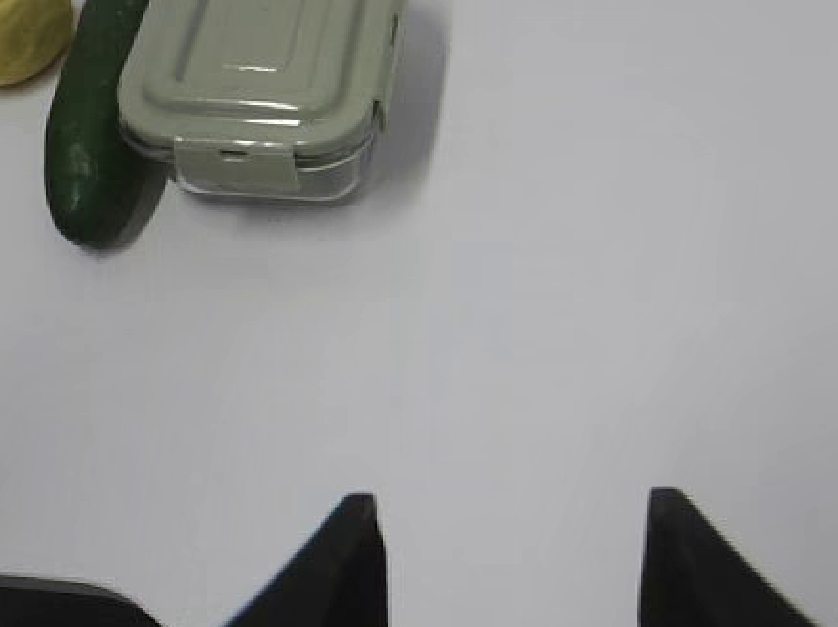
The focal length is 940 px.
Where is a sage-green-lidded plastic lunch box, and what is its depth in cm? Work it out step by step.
Position in the image: (255, 86)
Edge pixels: (131, 52), (394, 71)
Span in pixels = √((394 - 131)² + (71 - 52)²) = 264 px
Real span ≈ 10.5 cm
Depth = focal length · real span / span in pixels = 940 · 10.5 / 264 = 37.4 cm
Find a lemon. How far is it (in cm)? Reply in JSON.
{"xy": [4, 21], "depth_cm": 41.9}
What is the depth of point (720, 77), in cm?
44.9
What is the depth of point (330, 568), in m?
0.095
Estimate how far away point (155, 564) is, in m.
0.333
